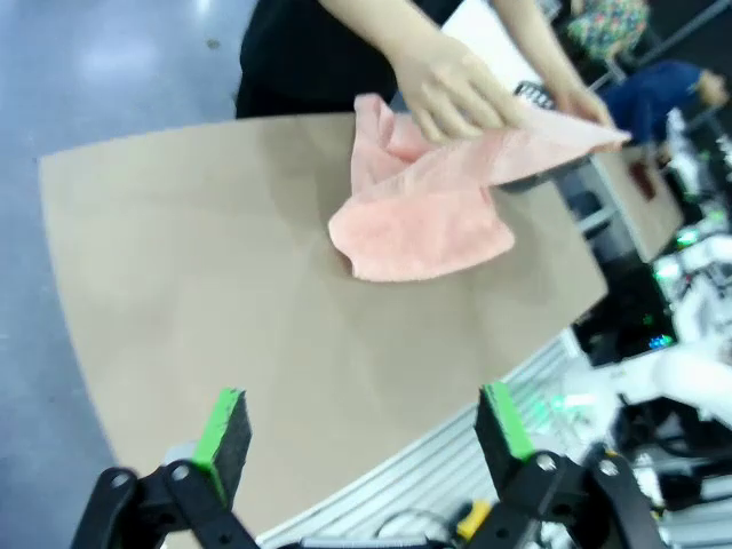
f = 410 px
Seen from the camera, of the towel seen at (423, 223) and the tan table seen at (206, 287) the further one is the towel.
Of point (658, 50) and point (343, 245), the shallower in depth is point (343, 245).
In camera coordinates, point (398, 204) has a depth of 758 millimeters.
